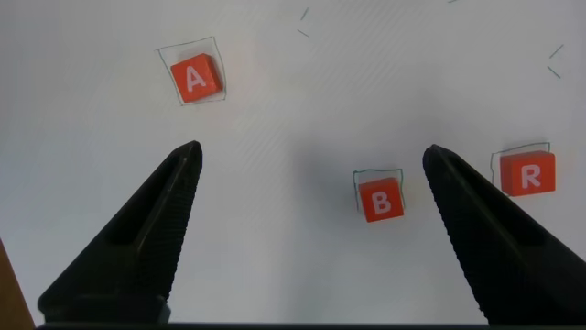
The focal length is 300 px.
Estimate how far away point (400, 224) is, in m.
0.252
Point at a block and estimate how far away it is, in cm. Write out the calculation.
Position in the image: (194, 72)
Endpoints: (177, 85), (216, 70)
Span in the image = sqrt((216 - 177)**2 + (85 - 70)**2) = 42 px
Actual span ~ 3.3 cm
Depth = focal length * actual span / span in the image = 300 * 3.3 / 42 = 23.6 cm
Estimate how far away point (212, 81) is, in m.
0.227
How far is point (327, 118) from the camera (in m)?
0.239
